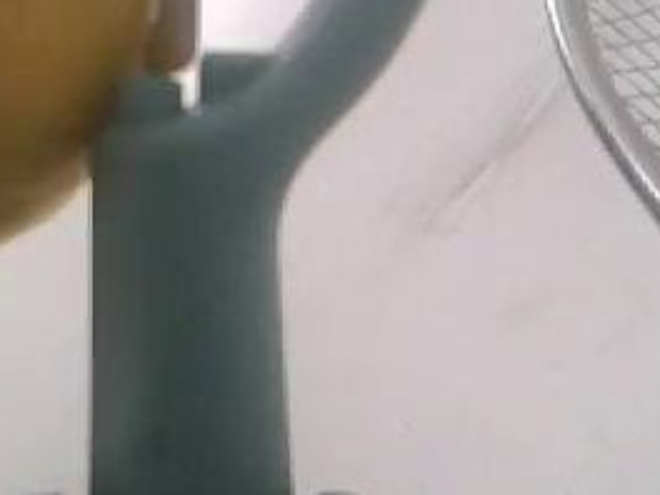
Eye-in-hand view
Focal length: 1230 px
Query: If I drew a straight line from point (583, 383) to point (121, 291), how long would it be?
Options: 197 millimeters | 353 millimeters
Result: 197 millimeters
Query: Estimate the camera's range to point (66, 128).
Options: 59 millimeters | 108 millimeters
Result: 108 millimeters
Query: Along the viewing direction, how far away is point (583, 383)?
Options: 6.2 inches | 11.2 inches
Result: 11.2 inches
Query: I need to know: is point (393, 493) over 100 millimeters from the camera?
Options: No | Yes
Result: Yes
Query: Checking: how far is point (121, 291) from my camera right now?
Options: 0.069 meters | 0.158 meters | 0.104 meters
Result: 0.104 meters
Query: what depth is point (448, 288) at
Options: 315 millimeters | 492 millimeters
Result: 315 millimeters
